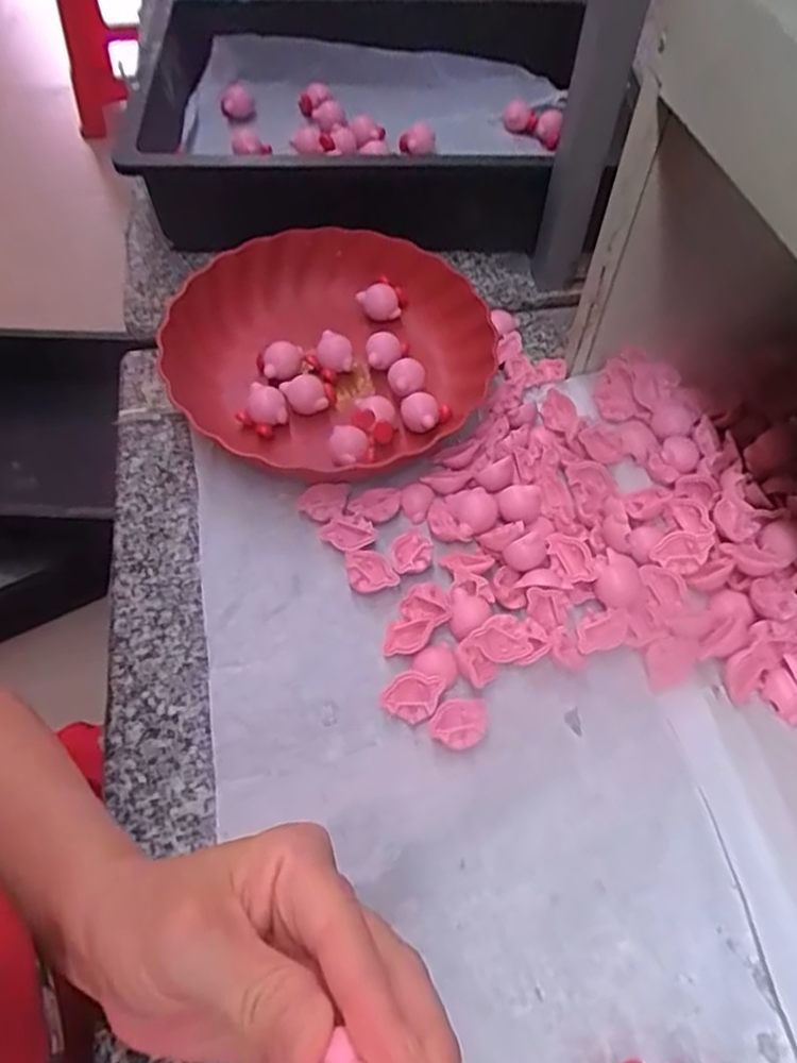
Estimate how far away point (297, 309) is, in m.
0.524
